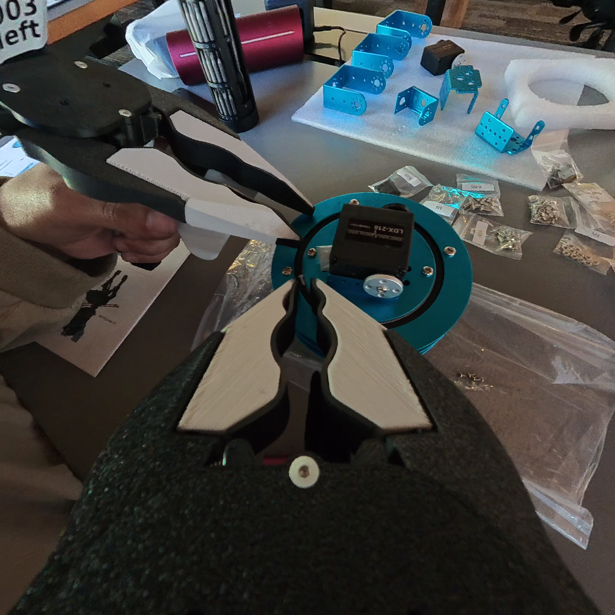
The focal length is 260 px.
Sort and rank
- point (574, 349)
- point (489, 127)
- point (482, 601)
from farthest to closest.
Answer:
point (489, 127) → point (574, 349) → point (482, 601)

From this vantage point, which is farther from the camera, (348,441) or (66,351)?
(66,351)

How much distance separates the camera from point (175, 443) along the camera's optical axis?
0.198ft

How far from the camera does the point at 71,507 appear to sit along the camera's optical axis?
0.175 m

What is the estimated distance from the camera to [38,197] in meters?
0.161

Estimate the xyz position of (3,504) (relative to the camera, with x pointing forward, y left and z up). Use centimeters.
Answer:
(15.3, 18.1, -11.7)

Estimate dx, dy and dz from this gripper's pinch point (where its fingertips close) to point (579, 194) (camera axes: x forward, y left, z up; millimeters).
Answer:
(98, -265, 95)

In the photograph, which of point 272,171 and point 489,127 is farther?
point 489,127

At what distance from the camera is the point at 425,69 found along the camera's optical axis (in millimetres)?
374

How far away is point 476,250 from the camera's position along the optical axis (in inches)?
9.49

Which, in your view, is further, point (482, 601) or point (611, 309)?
point (611, 309)

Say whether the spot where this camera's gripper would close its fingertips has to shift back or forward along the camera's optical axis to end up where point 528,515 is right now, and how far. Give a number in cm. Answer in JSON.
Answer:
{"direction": "back", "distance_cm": 10.3}

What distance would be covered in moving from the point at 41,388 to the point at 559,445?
0.402 m

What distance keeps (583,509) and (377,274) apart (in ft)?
0.630

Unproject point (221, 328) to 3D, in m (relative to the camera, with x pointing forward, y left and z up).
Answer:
(0.231, 0.077, -0.019)

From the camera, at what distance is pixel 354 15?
0.483 meters

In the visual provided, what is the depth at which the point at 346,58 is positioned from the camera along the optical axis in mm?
421

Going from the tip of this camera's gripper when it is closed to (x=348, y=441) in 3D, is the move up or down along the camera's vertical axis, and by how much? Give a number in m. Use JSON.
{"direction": "down", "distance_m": 0.053}

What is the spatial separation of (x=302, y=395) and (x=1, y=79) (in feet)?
0.775

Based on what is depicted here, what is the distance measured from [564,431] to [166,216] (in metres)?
0.292

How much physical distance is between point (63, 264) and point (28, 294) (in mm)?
34

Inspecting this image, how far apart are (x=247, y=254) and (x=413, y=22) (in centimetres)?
47.8

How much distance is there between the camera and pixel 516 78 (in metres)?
0.318

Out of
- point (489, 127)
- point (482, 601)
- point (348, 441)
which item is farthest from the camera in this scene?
point (489, 127)

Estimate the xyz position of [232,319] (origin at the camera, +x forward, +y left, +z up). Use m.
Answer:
(0.233, 0.068, -0.011)

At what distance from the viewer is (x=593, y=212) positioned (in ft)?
0.786

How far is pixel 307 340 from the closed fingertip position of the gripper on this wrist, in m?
0.036
